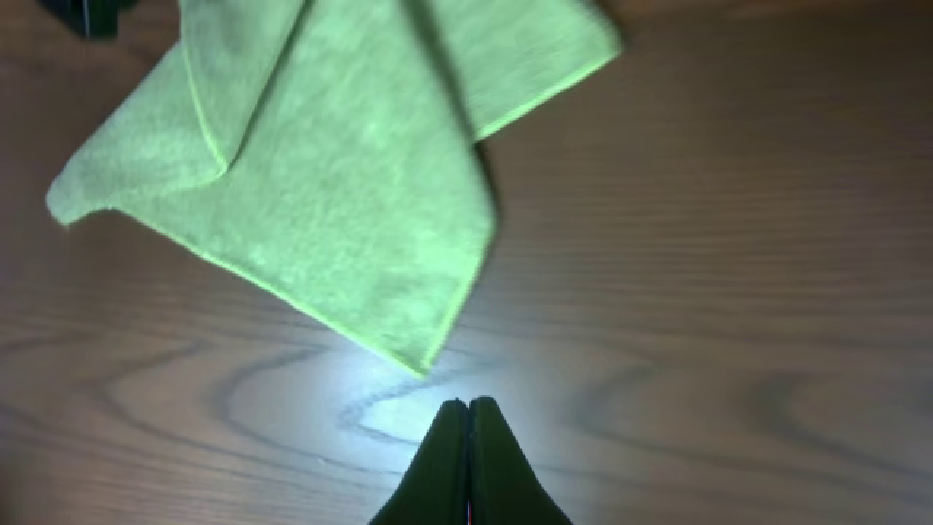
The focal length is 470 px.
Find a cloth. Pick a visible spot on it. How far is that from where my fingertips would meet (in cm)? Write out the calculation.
Where the fingertips would meet: at (461, 434), depth: about 9.5 cm
Cloth: at (283, 148), depth: about 28.3 cm
Ahead = object depth - fingertip depth = 28.3 - 9.5 = 18.8 cm
Right of the fingertips: about -10.7 cm
Down from the fingertips: about -10.2 cm
Total distance = sqrt(ahead^2 + right^2 + down^2) = sqrt(18.8^2 + (-10.7)^2 + (-10.2)^2) = 23.9 cm
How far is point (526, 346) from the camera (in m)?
0.272
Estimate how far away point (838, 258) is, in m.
0.236
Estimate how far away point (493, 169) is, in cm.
26.3
